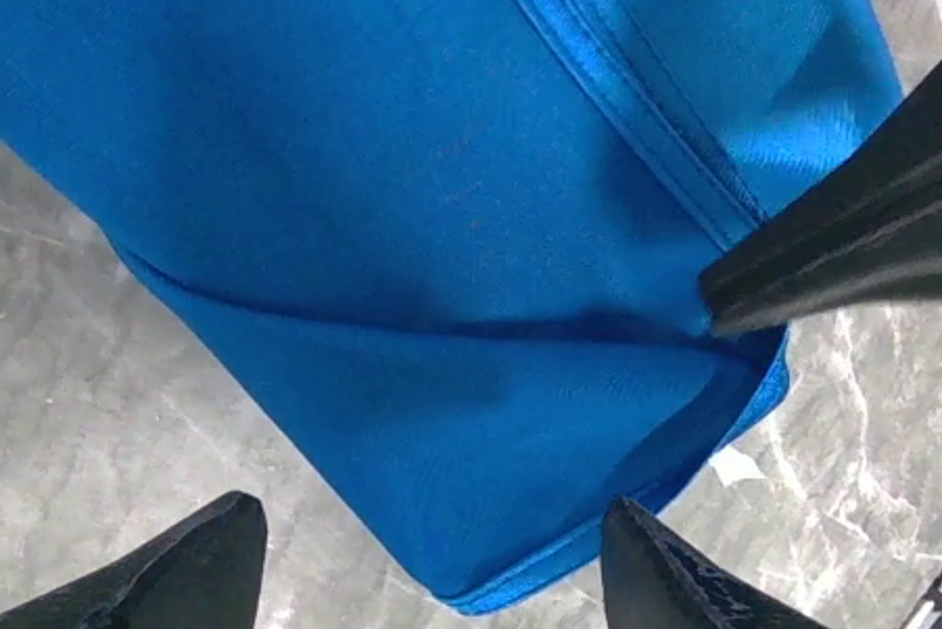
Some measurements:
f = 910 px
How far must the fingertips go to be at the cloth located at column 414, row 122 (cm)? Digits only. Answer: 7.0
